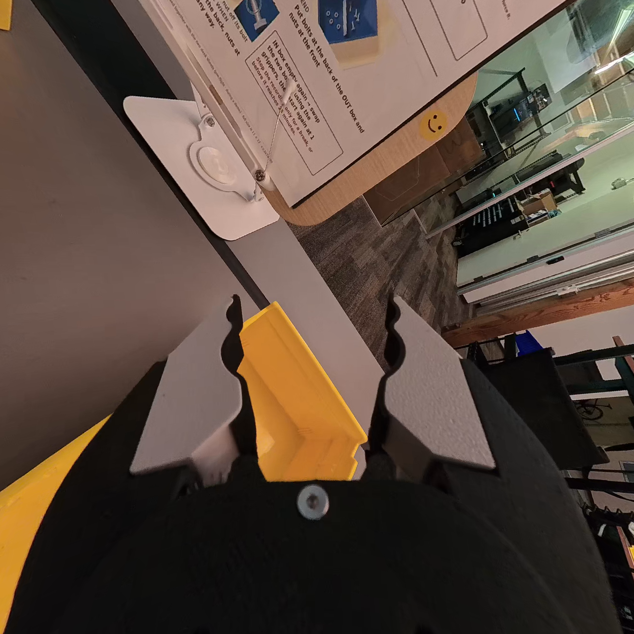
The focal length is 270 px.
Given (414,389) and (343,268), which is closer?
(414,389)

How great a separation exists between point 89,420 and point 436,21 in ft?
1.531

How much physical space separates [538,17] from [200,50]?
1.012ft

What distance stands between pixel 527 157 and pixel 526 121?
61.0cm

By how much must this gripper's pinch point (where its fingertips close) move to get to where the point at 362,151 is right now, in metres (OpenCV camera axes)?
(0.049, -0.161, 0.127)

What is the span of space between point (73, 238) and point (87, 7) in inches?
13.99

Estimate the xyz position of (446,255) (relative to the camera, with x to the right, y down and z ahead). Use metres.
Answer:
(2.022, -0.953, 4.139)

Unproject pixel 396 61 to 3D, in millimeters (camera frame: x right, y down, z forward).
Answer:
(73, -235, 245)

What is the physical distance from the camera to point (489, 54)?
23.4 cm

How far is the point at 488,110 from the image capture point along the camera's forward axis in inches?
190.29

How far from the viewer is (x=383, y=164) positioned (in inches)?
11.15

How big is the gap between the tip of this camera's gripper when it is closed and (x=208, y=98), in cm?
26.6

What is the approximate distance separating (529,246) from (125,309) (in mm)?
4587

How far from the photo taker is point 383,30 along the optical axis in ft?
0.784

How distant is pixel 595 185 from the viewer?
13.719 feet

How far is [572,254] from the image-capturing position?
3.045 meters

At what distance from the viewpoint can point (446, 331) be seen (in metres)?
2.866

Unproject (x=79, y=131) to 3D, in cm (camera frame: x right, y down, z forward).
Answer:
(-27.5, -21.5, 30.7)

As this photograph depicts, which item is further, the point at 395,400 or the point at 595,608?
the point at 395,400

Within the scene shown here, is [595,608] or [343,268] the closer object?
[595,608]

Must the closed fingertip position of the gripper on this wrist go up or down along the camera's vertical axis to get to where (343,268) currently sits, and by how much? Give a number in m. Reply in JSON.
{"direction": "up", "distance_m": 0.344}

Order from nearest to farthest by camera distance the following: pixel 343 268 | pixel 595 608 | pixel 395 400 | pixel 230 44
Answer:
pixel 595 608, pixel 395 400, pixel 230 44, pixel 343 268

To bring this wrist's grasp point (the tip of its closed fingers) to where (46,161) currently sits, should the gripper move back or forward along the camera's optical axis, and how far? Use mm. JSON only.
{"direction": "forward", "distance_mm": 123}

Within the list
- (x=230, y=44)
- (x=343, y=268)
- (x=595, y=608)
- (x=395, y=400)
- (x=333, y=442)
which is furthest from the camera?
(x=343, y=268)

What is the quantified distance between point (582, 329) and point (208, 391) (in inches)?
205.76

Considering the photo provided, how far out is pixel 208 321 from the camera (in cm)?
11.0

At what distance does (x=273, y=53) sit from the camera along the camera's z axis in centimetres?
26.2
